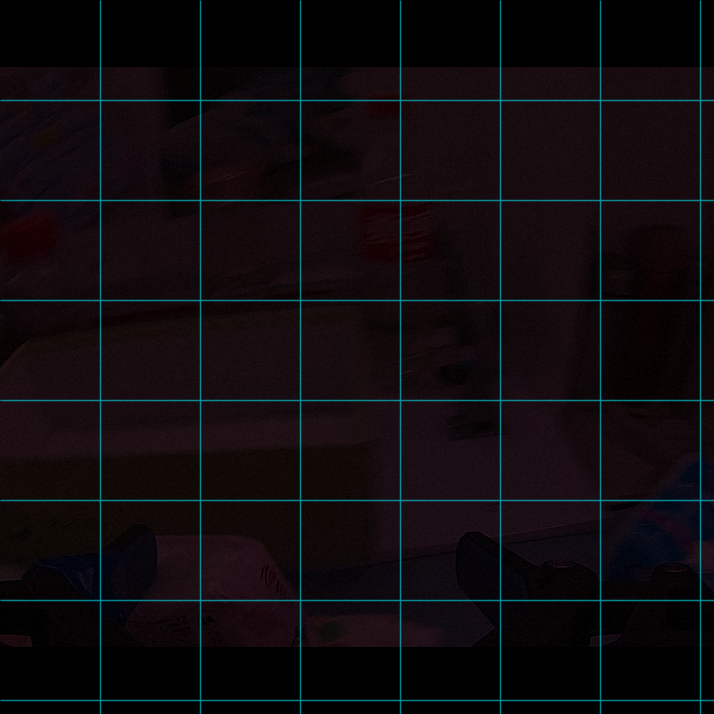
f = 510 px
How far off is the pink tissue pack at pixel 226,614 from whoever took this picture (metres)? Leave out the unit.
0.110
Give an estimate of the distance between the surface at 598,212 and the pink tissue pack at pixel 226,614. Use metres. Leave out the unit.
0.568
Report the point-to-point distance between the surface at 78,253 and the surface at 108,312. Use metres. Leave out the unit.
0.089
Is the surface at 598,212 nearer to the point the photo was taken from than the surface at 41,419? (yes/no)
no
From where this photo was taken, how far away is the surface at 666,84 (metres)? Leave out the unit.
0.457
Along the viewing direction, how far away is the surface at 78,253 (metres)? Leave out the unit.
0.465
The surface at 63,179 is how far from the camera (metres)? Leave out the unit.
0.429
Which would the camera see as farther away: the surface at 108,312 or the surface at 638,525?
surface at 108,312
